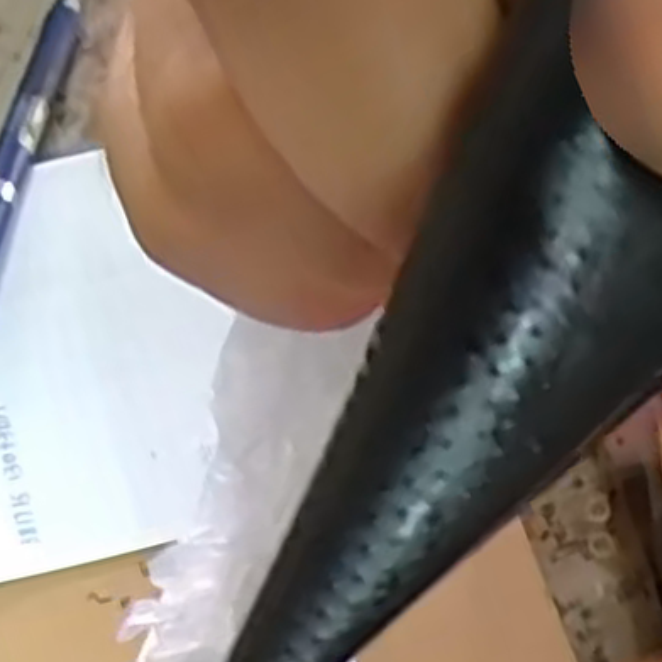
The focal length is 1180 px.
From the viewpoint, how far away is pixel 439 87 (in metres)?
0.081

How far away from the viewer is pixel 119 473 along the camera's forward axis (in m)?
0.327

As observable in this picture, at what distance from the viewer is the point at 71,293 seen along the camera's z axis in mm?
352

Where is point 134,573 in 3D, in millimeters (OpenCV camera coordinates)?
(-53, 65, 312)

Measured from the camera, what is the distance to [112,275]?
1.175ft

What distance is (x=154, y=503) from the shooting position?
323 millimetres

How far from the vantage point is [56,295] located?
1.148ft

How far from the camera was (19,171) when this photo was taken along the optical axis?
14.20 inches

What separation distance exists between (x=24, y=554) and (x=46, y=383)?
5.2 cm

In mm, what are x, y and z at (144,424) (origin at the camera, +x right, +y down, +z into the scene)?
(-53, 27, 334)

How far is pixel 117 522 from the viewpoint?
12.54 inches

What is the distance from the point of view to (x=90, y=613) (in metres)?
0.306

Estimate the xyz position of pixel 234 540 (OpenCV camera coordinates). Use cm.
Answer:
(-1.2, 2.5, 13.8)
